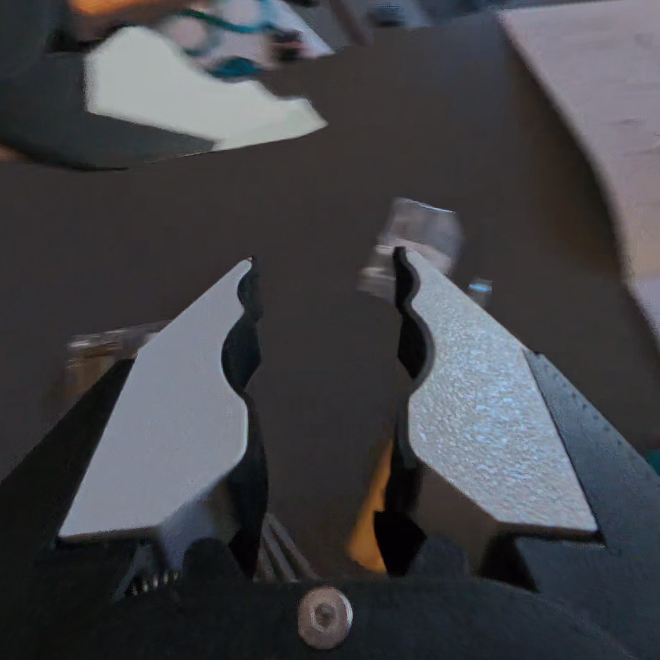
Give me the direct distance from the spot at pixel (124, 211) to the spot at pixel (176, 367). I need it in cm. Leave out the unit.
17.6
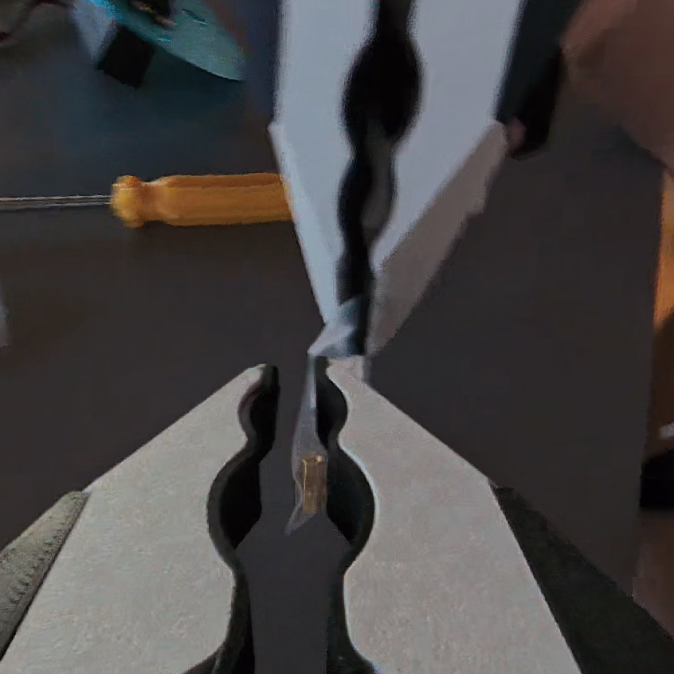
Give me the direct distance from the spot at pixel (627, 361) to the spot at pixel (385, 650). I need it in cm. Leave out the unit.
22.4
